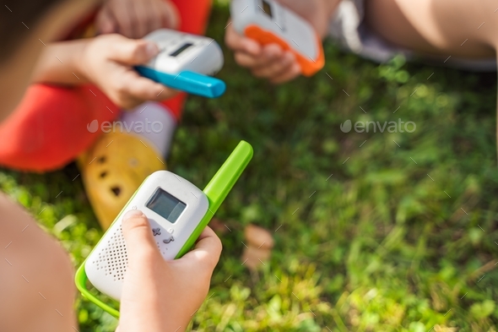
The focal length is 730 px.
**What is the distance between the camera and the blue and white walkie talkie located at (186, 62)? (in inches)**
Around 25.7 in.

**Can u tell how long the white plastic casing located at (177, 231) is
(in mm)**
It's 105 mm long.

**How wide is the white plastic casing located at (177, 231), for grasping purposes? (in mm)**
Something like 52 mm.

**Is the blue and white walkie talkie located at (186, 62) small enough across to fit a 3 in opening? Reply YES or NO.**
YES

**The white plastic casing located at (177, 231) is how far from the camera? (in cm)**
Roughly 54.3 cm.

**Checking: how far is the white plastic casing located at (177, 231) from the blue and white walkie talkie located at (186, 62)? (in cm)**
That's roughly 17.9 cm.

